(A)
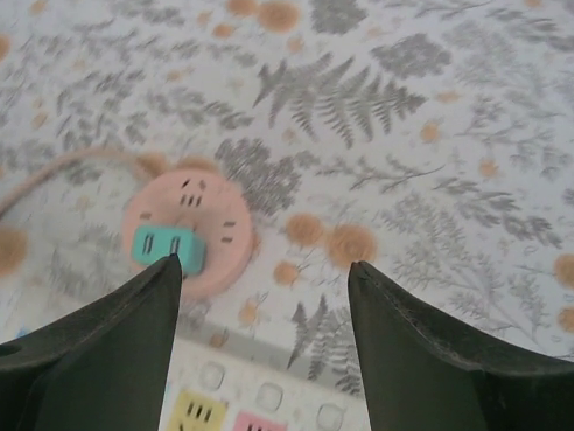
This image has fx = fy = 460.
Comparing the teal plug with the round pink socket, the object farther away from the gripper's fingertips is the round pink socket.
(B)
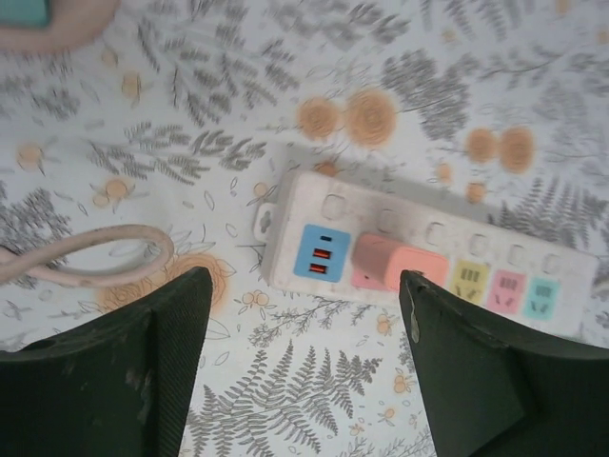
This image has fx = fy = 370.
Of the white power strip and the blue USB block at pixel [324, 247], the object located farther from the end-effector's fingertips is the white power strip.
